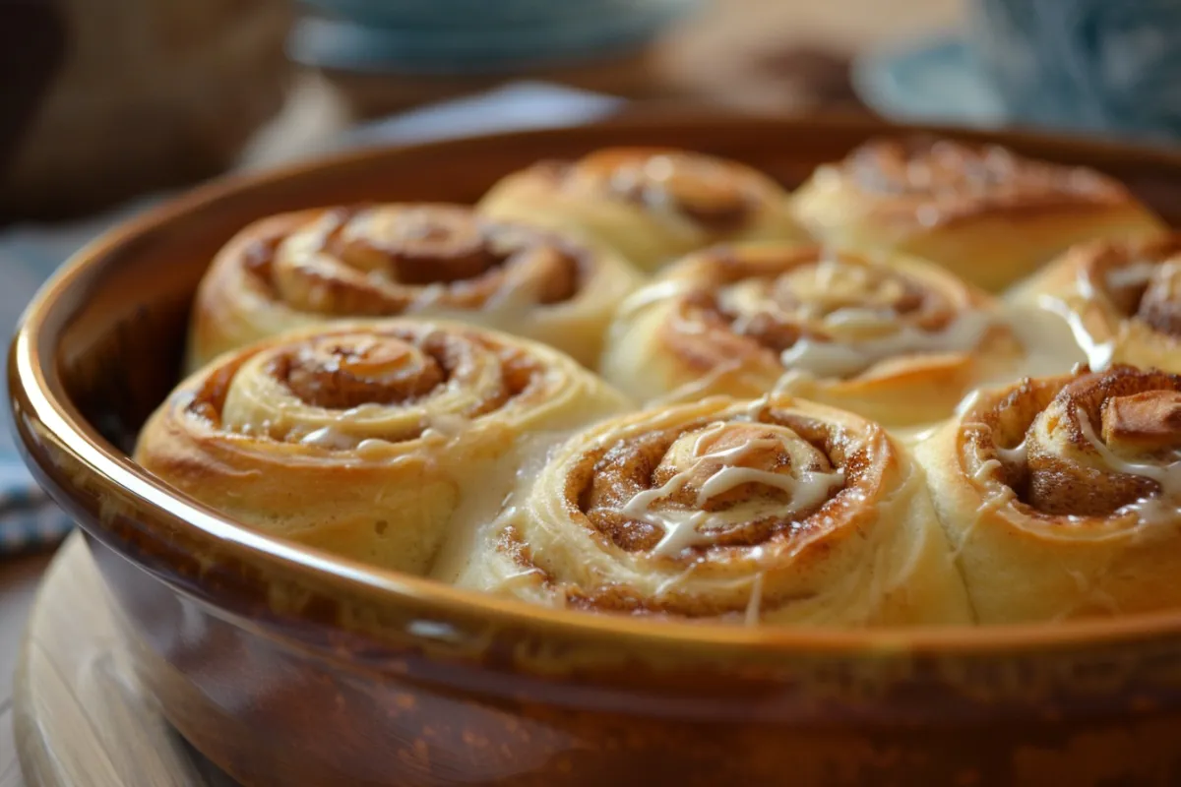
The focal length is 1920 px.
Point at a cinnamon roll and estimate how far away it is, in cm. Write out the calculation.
Position in the image: (727, 520)
Opposite edges: (497, 520), (940, 531)
Size in pixels = √((940 − 497)² + (531 − 520)²) = 443 px
Physical size ≈ 7.8 cm
Depth = focal length × physical size / size in pixels = 1920 × 7.8 / 443 = 33.8 cm
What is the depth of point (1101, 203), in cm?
47.3
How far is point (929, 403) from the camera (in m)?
0.390
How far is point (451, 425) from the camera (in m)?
0.368
